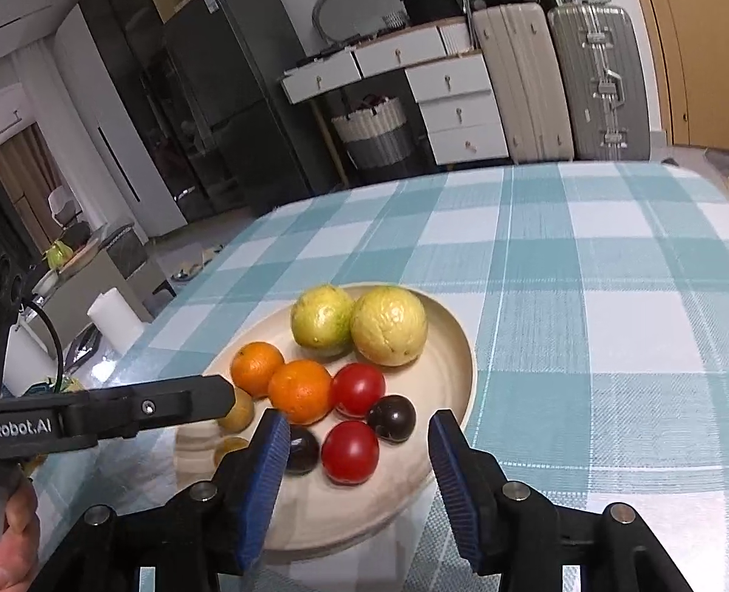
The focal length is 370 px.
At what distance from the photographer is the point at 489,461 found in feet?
0.289

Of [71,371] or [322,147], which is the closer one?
[71,371]

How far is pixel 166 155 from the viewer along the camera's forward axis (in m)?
2.381

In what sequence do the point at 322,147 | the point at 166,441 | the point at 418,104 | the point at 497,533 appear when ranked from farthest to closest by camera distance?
the point at 322,147 > the point at 418,104 > the point at 166,441 > the point at 497,533

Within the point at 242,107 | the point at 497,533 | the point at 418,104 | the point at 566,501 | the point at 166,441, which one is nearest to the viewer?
the point at 497,533

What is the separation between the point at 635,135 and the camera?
44.12 inches

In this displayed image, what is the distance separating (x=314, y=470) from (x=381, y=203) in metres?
0.366

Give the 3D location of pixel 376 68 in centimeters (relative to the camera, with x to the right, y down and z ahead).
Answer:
(5.9, -101.8, 144.2)

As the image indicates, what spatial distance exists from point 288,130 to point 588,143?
4.820 feet

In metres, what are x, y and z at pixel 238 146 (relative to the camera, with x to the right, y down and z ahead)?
(-0.729, -0.894, 1.980)

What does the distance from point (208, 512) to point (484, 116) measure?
5.511ft

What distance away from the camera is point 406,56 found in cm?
136.7

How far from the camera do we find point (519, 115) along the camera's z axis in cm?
133.8

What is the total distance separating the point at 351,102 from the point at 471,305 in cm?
209.9

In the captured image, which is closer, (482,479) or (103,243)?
(482,479)

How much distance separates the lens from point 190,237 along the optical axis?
262.5cm

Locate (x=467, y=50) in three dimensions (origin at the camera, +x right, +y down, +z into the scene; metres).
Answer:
(0.432, -1.050, 1.284)

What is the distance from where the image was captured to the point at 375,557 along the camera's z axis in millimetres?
142

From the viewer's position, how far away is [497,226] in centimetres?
34.1

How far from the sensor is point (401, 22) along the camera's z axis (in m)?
1.457

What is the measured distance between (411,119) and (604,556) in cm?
194.0

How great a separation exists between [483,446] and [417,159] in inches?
70.50

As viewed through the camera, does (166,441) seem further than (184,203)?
No
